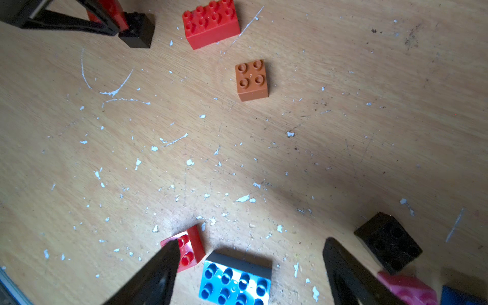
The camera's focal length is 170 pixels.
If a person described the pink brick at x=407, y=290 as being to the left of the little red brick at x=190, y=248 here, did they make an error? -> Yes.
If x increases rightward in the image, is the image x of the pink brick at x=407, y=290 minus the image x of the long light blue brick at x=235, y=282 positive or negative? -> Positive.
